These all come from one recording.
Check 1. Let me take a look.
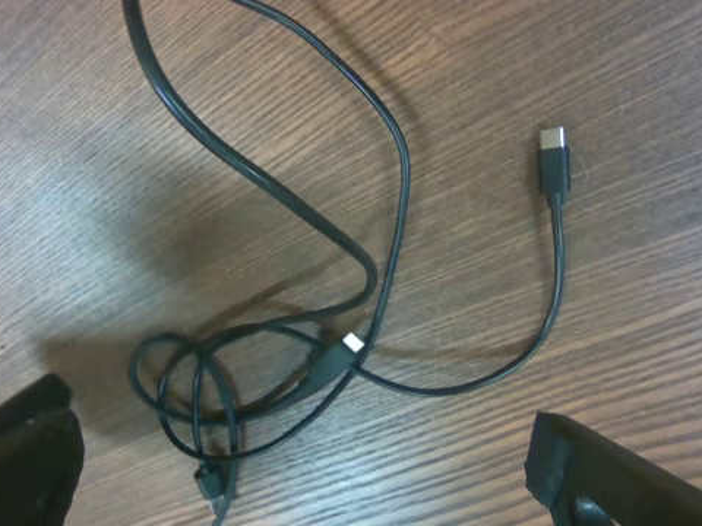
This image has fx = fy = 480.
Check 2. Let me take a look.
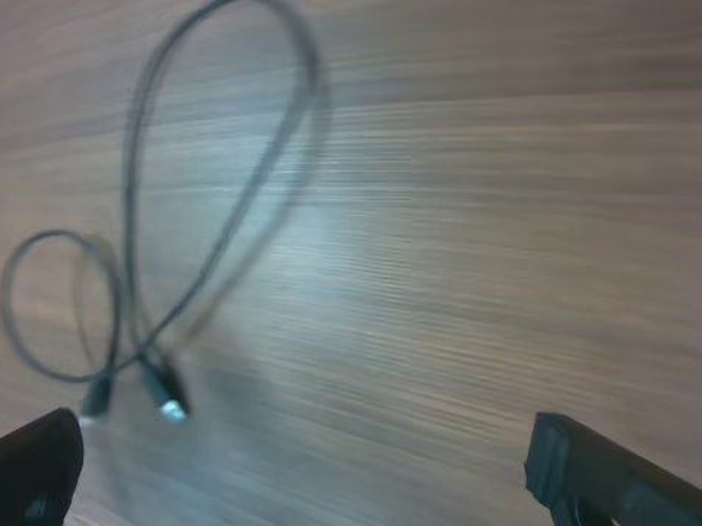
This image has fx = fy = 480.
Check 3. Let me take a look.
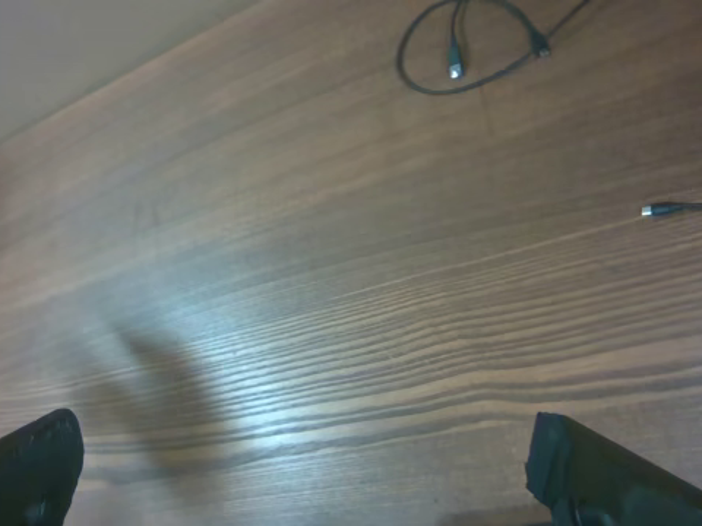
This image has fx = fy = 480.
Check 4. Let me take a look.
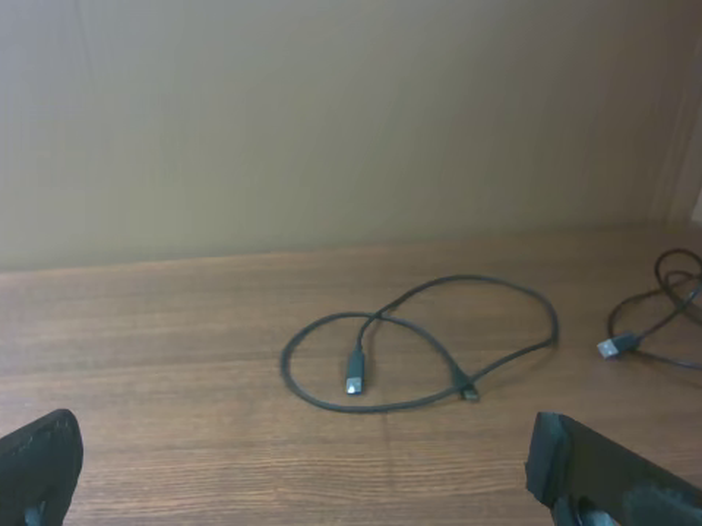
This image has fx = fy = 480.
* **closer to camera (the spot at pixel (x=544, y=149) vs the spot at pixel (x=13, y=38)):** spot at pixel (x=13, y=38)
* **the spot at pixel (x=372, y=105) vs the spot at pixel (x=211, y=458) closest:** spot at pixel (x=211, y=458)
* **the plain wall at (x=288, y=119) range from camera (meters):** 0.569
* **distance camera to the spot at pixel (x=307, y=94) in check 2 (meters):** 0.260
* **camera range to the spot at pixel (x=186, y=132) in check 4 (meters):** 0.562
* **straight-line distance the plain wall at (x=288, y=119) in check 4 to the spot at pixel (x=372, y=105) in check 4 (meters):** 0.102
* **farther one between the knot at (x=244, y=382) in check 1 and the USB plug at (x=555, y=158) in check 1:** knot
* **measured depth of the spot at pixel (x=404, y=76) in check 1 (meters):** 0.178
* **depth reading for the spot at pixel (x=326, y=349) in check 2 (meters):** 0.251
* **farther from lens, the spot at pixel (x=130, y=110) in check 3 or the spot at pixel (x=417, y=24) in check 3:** spot at pixel (x=130, y=110) in check 3
